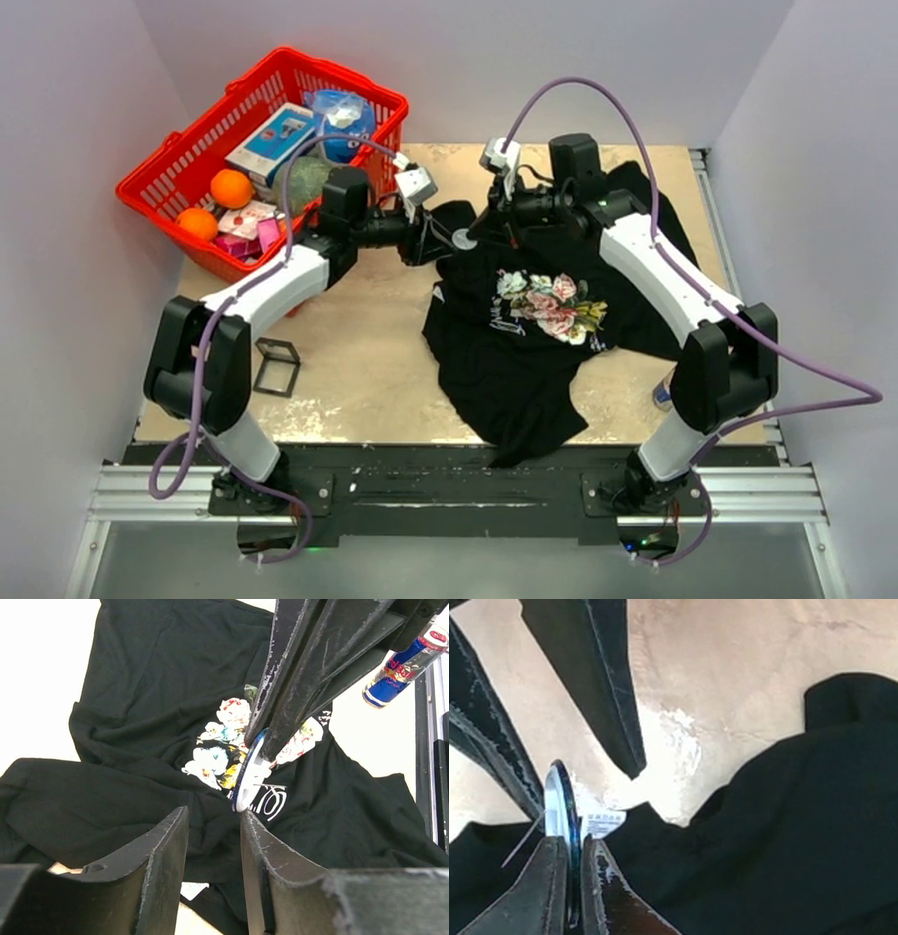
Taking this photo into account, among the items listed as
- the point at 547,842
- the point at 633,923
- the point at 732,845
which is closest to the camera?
the point at 633,923

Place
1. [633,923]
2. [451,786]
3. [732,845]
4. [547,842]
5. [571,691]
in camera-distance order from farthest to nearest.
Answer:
[451,786], [732,845], [571,691], [547,842], [633,923]

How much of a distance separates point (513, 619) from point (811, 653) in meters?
0.21

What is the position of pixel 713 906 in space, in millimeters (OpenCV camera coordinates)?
(20, 74, 322)

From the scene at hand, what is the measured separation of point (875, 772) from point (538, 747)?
20.8 cm

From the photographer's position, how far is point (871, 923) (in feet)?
1.11

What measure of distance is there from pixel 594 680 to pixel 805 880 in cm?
20.6

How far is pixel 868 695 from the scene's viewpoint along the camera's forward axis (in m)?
0.39

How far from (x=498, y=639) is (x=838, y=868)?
0.892 ft

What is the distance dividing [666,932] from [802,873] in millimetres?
262

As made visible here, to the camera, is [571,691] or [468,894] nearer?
[571,691]

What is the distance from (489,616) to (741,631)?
0.592 ft

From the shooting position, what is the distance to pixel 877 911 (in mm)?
338

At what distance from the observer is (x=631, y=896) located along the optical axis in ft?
0.33

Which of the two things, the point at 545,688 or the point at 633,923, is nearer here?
the point at 633,923

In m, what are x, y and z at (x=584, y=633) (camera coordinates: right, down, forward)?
(-0.024, -0.036, 0.160)

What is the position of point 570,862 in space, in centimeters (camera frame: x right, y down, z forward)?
(-2.3, 2.1, 13.3)

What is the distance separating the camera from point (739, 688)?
1.347ft

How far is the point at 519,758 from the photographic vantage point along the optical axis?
16.1cm

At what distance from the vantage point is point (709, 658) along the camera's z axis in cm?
41.8

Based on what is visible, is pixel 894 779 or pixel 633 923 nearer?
pixel 633 923

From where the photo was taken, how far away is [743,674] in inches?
16.30

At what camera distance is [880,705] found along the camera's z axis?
1.258 feet
